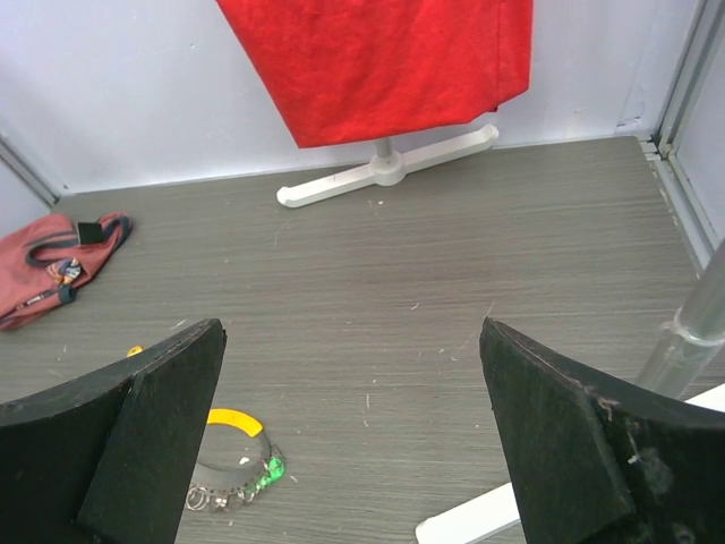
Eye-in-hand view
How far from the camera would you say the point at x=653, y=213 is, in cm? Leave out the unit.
57.7

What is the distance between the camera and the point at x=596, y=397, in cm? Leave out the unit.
8.0

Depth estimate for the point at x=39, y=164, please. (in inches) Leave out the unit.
35.8

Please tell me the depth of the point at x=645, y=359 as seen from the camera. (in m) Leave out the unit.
0.464

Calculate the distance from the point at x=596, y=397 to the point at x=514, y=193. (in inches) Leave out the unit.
24.5

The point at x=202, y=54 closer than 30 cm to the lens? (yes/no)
no

